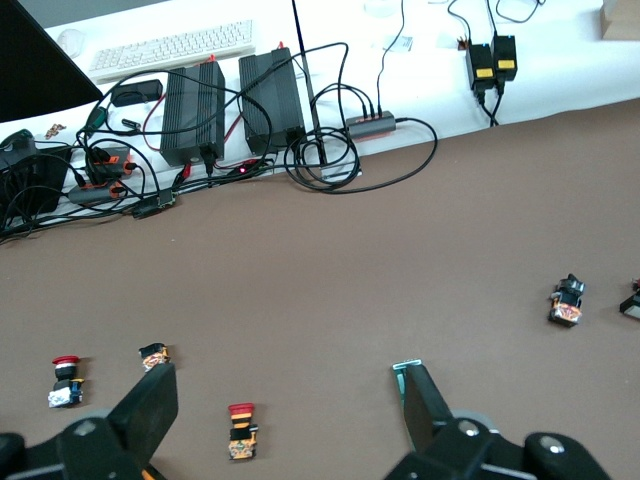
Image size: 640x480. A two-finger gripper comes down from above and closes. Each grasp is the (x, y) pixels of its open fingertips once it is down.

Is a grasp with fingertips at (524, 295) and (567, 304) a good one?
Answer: No

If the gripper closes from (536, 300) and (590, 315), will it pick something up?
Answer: Yes

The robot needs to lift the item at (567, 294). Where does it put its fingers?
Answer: [[544, 295], [583, 307]]

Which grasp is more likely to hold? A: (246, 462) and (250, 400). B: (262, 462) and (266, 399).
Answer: A

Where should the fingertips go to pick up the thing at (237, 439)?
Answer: [[228, 432], [265, 429]]

